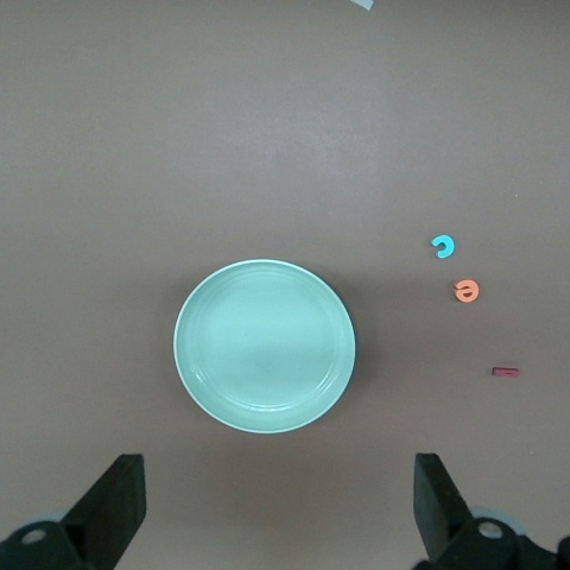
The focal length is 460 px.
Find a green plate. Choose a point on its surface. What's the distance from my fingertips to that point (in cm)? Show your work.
Where the fingertips would meet: at (281, 464), depth ≈ 16.4 cm
Green plate: at (265, 347), depth ≈ 52.3 cm
Forward = object depth − fingertip depth = 52.3 − 16.4 = 35.9 cm
Right of the fingertips ≈ -4.0 cm
Down from the fingertips ≈ 0.2 cm
Distance = √(forward² + right² + down²) = √(35.9² + (-4.0)² + 0.2²) = 36.1 cm
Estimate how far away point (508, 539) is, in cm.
10.1
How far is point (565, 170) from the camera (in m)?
0.487
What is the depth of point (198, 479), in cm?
55.9
